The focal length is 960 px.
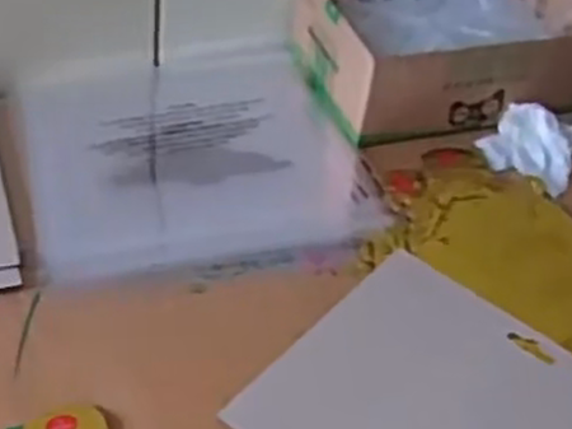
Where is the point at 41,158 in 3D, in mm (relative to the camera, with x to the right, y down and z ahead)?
(-156, -36, 606)

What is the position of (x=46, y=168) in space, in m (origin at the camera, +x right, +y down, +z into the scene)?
(-0.151, -0.029, 0.601)

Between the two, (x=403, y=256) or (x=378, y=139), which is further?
(x=378, y=139)

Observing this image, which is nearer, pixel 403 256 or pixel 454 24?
pixel 403 256

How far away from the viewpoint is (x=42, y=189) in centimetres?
58.6

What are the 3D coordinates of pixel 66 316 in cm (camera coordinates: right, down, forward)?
(-12.1, 5.6, 52.3)

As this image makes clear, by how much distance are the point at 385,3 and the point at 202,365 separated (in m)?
0.32

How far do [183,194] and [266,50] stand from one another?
0.19 metres

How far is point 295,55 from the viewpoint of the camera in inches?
29.12

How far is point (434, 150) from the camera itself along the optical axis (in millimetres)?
669

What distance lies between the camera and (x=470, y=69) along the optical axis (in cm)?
65.0

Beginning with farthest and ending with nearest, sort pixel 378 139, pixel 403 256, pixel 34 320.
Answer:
pixel 378 139 > pixel 403 256 > pixel 34 320

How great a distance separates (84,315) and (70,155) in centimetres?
13.2

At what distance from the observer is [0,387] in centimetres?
48.6

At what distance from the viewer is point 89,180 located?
60.2cm

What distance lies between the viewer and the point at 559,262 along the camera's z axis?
0.61 metres

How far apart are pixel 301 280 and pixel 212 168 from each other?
11.1 cm

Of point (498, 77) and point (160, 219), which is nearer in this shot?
point (160, 219)

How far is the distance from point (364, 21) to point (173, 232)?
0.729ft

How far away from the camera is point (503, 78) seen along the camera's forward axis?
668 millimetres

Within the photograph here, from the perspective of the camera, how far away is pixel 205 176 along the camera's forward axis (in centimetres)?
62.2

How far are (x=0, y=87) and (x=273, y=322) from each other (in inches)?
10.98

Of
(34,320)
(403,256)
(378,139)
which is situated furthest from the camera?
(378,139)
